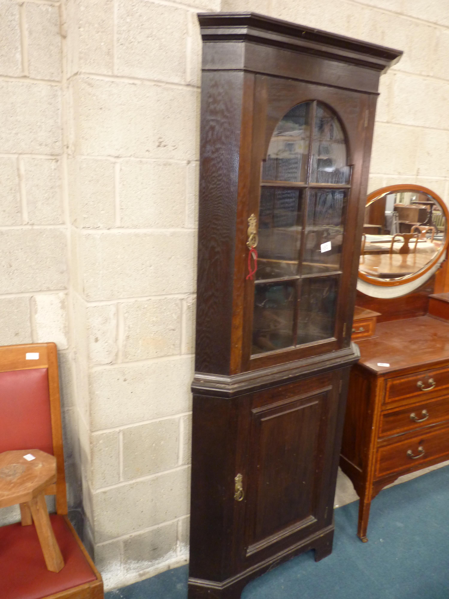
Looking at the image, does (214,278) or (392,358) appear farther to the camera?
(392,358)

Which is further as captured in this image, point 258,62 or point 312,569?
point 312,569

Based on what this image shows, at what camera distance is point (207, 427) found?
154 cm

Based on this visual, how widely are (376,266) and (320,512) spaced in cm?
117

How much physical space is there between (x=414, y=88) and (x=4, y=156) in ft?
5.96

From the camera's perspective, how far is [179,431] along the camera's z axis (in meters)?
1.73

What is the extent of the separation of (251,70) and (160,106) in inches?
12.5

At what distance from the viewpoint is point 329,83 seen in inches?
55.3

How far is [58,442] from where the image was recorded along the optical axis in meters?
1.61

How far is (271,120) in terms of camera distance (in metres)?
1.33

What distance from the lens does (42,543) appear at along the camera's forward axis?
4.37 feet

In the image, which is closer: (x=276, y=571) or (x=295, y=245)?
(x=295, y=245)

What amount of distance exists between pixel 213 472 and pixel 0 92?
1395 mm

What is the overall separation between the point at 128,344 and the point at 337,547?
4.38 feet

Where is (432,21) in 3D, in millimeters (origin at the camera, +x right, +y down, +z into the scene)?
(959, -1279, 2117)

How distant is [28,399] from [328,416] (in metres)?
1.09

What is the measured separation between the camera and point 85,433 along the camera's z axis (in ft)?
5.33

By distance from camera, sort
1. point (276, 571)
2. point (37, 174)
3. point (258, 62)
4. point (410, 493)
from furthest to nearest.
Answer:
point (410, 493)
point (276, 571)
point (37, 174)
point (258, 62)

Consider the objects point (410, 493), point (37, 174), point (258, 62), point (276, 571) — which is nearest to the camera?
point (258, 62)

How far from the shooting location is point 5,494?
1.22 meters

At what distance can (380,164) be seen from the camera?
2154 mm

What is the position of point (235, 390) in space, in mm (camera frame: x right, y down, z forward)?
(34, 290, 1456)

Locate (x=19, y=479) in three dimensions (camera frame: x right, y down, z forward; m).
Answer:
(-0.58, 0.50, 1.29)
